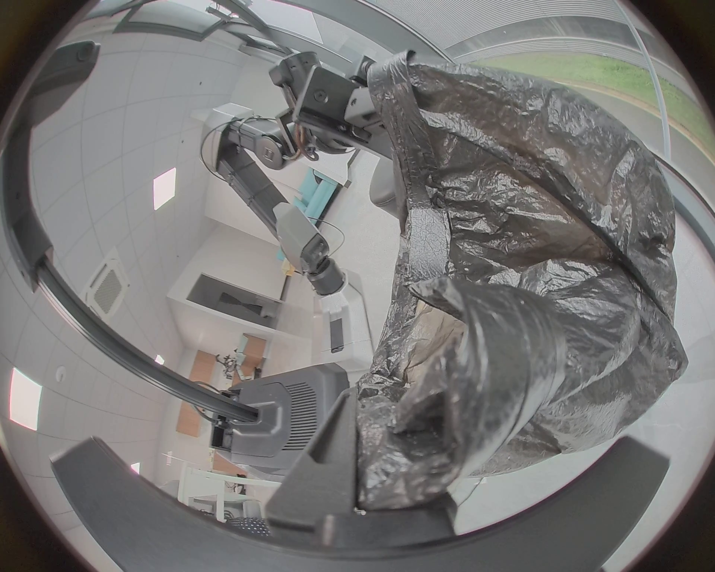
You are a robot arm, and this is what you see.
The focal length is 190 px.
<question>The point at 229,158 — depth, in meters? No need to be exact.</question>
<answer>about 0.29 meters</answer>
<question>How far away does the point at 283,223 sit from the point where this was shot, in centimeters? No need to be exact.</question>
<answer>about 37 centimeters</answer>
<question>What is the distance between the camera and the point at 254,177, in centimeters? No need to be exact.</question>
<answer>about 33 centimeters</answer>
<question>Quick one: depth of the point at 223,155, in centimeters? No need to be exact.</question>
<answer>about 28 centimeters</answer>
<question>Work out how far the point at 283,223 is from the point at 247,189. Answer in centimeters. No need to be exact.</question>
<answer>about 10 centimeters</answer>
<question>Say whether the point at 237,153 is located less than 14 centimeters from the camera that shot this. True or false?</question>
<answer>false</answer>
